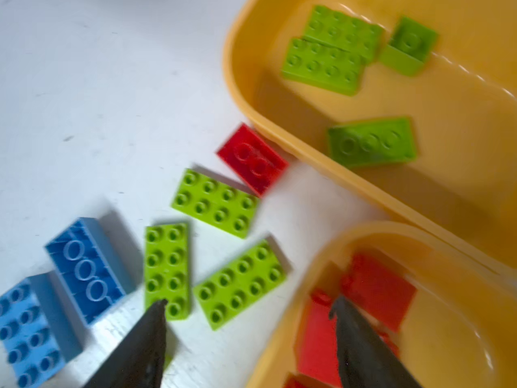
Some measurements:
**Question:** Held up as a printed transparency and seen from its printed side, which side of the light blue lego located at (38, 337) would the red lego located at (379, 290) be on, right or left?
**Answer:** right

**Question:** If the red lego located at (379, 290) is tapped gently on its left side as the camera sees it, so it shifts a bit, are the light blue lego located at (38, 337) and the red lego located at (379, 290) closer together or further apart afterwards?
**Answer:** further apart

